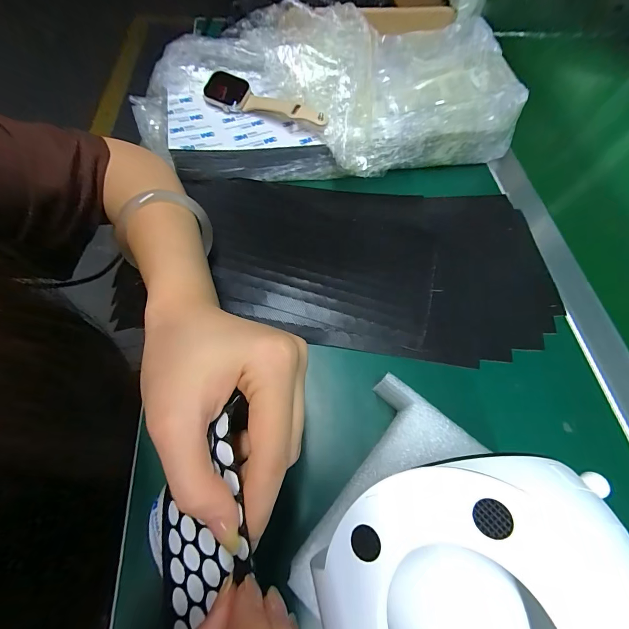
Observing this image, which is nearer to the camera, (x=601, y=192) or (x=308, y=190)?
(x=308, y=190)

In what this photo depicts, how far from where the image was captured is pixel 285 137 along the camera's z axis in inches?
11.94

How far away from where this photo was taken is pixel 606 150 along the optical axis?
0.667m

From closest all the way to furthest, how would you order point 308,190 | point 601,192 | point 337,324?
point 337,324 < point 308,190 < point 601,192

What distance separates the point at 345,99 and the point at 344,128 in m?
0.027

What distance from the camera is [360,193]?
328mm

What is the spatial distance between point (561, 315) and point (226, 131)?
0.348 metres

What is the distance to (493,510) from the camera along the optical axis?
88mm

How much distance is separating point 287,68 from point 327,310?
0.249m

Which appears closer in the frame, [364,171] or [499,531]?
[499,531]

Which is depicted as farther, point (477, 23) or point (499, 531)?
point (477, 23)

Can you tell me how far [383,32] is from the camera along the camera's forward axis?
0.338 metres

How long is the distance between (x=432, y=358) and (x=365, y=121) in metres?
0.234

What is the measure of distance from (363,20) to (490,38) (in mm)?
138

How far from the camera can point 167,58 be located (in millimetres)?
320

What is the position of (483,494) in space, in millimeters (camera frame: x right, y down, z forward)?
(49, 52, 90)

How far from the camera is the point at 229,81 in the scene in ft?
1.021

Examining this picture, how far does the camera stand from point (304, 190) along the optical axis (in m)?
0.323

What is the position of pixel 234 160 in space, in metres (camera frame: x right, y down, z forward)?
(-0.077, -0.148, 0.301)

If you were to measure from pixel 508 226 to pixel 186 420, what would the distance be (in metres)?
0.331

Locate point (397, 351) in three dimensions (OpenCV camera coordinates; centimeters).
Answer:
(6.6, 2.9, 24.8)

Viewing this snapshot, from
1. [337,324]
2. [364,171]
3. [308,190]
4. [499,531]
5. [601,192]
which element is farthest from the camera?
[601,192]

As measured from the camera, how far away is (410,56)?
0.335m
